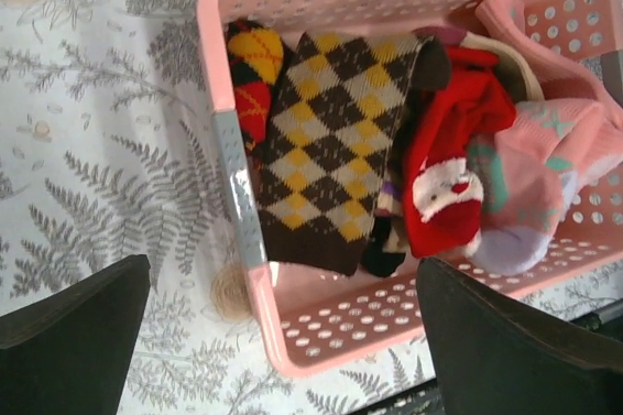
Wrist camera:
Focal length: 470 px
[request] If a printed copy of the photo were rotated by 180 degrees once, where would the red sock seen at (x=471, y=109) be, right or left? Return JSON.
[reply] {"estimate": "left"}
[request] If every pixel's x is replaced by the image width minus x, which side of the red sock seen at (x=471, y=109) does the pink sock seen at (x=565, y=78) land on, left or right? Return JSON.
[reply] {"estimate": "left"}
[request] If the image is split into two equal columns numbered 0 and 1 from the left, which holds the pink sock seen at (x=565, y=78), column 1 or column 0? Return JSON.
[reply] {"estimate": "column 1"}
